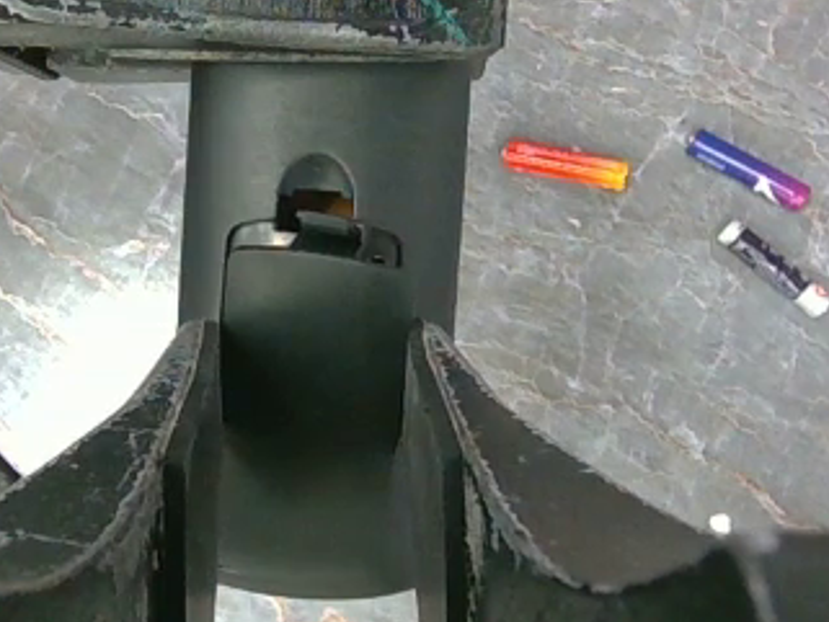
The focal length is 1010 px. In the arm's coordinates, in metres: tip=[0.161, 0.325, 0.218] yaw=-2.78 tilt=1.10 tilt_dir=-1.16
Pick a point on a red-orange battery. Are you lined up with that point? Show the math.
Red-orange battery: pixel (530, 158)
Going straight down, the gripper lands at: (313, 349)
Offset right in the image ≈ 0.057 m
Offset up in the image ≈ 0.084 m
Image right, in the arm's axes = (cos(yaw), sin(yaw)) = (cos(-2.78), sin(-2.78)) = (-0.935, -0.354)
Image up, in the arm's axes = (-sin(yaw), cos(yaw)) = (0.354, -0.935)
Move = offset right × image right + offset up × image up = 0.057 × (-0.935, -0.354) + 0.084 × (0.354, -0.935) = (-0.024, -0.099) m
New position = tip + move = (0.161, 0.325) + (-0.024, -0.099) = (0.137, 0.226) m
Length of the move = √((-0.024)² + (-0.099)²) = 0.102 m
Lined up (within 0.02 m)? 0.102 ≥ 0.02, so no
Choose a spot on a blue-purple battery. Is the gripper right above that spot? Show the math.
Blue-purple battery: pixel (708, 148)
Going straight down, the gripper lands at: (313, 349)
Offset right in the image ≈ 0.119 m
Offset up in the image ≈ 0.086 m
Image right, in the arm's axes = (cos(yaw), sin(yaw)) = (cos(-2.78), sin(-2.78)) = (-0.935, -0.354)
Image up, in the arm's axes = (-sin(yaw), cos(yaw)) = (0.354, -0.935)
Move = offset right × image right + offset up × image up = 0.119 × (-0.935, -0.354) + 0.086 × (0.354, -0.935) = (-0.081, -0.123) m
New position = tip + move = (0.161, 0.325) + (-0.081, -0.123) = (0.080, 0.202) m
Length of the move = √((-0.081)² + (-0.123)²) = 0.147 m
Lined up (within 0.02 m)? 0.147 ≥ 0.02, so no
